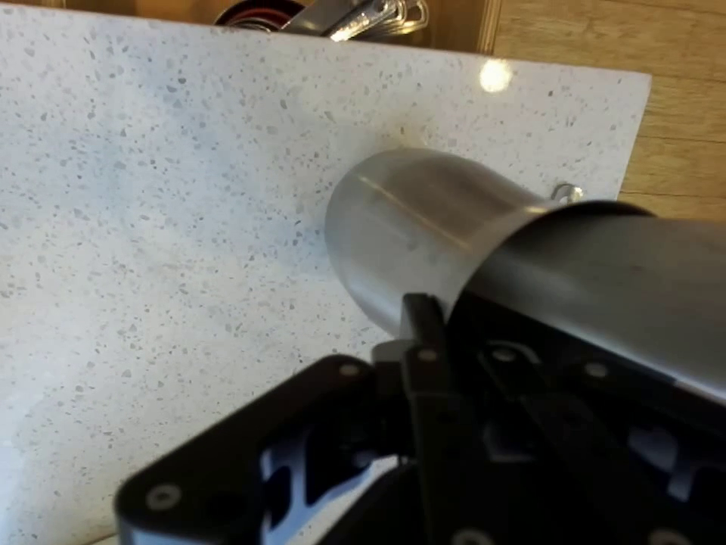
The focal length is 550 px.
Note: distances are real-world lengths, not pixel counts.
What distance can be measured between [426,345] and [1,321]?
0.268m

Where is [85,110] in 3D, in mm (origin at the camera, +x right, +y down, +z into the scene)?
(-135, -78, 262)

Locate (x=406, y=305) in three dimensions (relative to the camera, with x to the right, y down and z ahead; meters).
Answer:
(0.012, 0.010, 0.162)

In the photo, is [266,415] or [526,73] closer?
[266,415]

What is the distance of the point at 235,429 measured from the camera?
99 millimetres

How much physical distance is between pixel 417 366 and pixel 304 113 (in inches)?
7.72

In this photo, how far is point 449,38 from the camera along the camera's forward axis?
382mm

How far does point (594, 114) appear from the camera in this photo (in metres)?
0.319

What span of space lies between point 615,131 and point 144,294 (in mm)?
283

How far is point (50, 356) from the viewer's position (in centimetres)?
30.9

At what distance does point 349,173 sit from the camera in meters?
0.275

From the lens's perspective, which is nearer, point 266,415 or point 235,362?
point 266,415

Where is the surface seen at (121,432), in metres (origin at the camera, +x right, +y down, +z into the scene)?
(-0.152, 0.100, 0.339)

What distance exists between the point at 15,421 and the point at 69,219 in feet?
0.445

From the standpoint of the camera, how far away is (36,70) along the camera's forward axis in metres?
0.251

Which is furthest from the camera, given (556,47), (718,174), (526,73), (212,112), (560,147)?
(718,174)

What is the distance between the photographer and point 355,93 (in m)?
0.286

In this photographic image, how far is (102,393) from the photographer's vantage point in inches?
12.81

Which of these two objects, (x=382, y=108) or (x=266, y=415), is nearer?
(x=266, y=415)

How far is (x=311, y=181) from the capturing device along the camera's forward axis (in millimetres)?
300

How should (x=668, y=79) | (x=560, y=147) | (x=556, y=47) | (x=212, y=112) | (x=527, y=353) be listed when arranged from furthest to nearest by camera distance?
1. (x=668, y=79)
2. (x=556, y=47)
3. (x=560, y=147)
4. (x=212, y=112)
5. (x=527, y=353)

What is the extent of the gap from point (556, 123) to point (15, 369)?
0.337m

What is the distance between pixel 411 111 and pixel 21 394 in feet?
0.904
